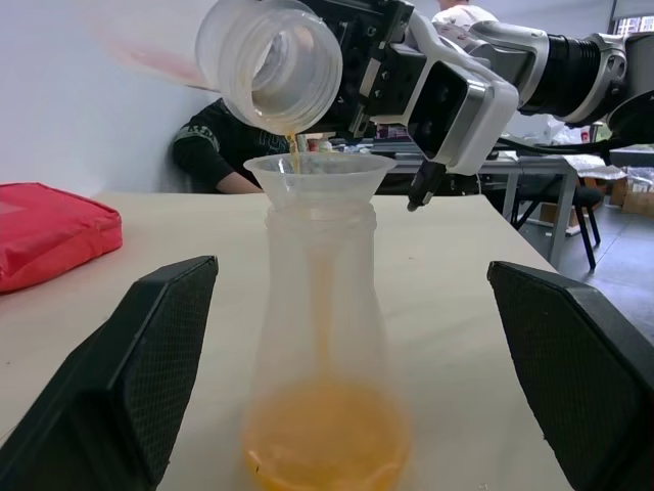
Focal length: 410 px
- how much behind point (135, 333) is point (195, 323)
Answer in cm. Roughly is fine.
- 2 cm.
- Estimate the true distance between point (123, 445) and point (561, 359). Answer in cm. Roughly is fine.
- 7 cm.
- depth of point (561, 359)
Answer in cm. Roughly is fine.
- 7 cm.
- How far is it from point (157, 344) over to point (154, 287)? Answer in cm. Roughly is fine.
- 1 cm.
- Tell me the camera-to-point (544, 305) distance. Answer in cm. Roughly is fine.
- 8 cm.
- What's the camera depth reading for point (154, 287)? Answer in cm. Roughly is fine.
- 7 cm.
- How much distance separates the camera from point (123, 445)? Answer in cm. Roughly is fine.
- 6 cm.
